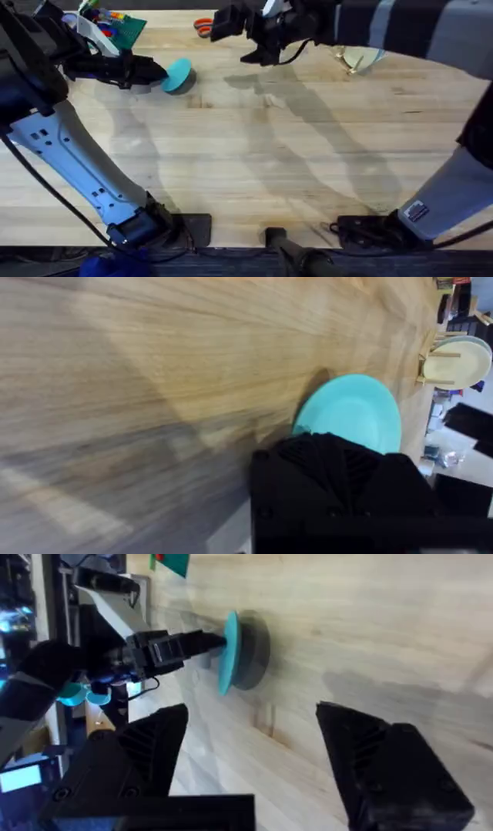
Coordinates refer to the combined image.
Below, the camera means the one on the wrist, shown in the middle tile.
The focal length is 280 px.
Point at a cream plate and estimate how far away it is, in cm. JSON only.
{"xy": [454, 360], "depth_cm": 59.1}
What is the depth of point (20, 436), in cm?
7.6
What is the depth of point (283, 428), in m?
0.20
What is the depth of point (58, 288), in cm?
7.6
